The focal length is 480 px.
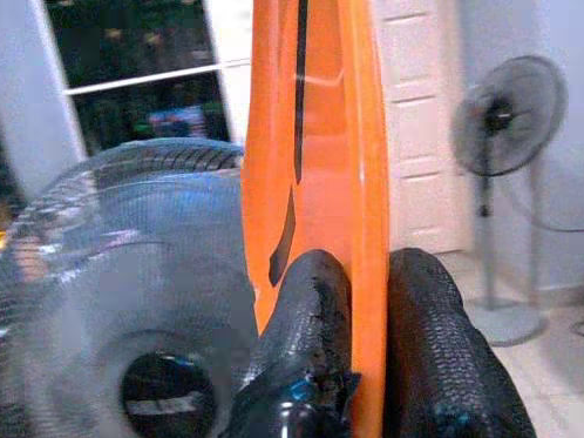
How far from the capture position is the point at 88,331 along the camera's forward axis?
1.379ft

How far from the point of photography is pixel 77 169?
44.8cm

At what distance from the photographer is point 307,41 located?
12.4 cm

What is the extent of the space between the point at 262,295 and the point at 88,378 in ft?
0.99

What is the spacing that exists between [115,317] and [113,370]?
0.05m

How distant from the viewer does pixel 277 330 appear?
0.07 meters

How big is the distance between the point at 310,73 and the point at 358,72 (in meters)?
0.06

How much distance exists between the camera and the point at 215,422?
390 mm

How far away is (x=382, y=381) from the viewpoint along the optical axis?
0.216ft

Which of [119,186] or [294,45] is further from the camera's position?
[119,186]

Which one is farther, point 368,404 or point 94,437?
point 94,437

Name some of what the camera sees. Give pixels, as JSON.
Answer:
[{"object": "standing fan", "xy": [510, 106]}, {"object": "white door", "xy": [412, 94]}]

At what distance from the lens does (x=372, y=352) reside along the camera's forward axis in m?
0.07

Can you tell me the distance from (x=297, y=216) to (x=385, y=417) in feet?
0.27

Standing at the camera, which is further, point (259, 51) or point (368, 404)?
point (259, 51)

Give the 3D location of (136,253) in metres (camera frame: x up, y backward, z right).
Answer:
(-0.029, -0.417, -0.133)

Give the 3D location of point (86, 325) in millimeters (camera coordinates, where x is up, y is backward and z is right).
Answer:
(-93, -421, -178)

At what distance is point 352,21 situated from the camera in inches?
2.73
